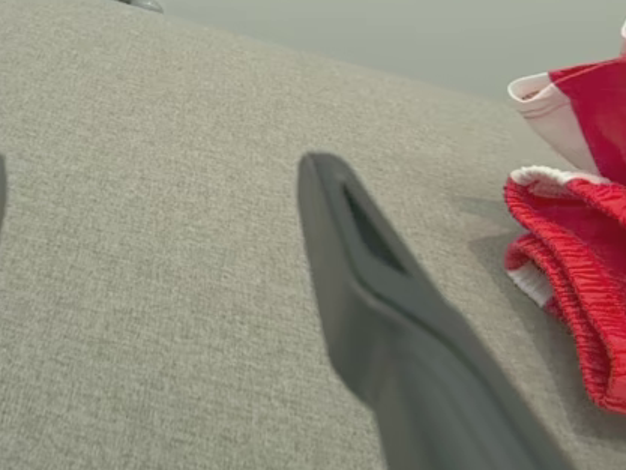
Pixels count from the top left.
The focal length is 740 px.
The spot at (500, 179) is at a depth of 40.9 cm.
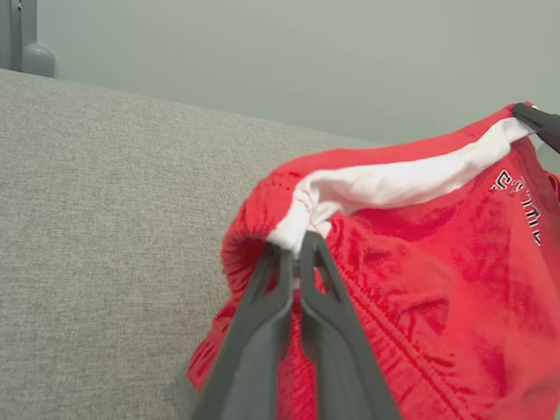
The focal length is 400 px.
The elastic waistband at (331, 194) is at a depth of 11.5 cm.
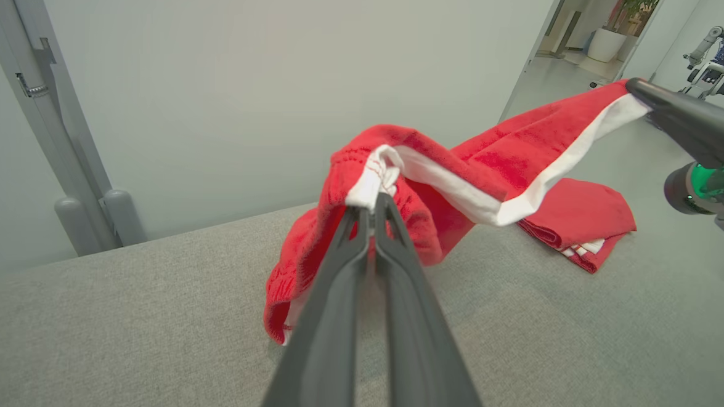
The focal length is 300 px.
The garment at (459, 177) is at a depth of 14.2 cm.
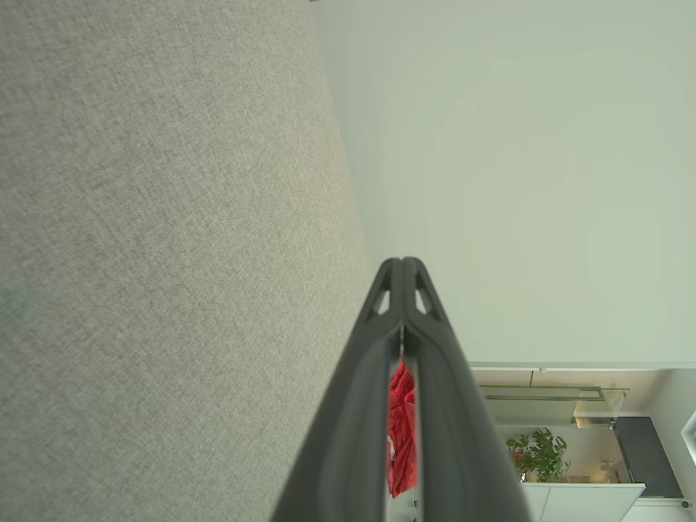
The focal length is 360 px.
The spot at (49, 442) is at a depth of 13.2 cm.
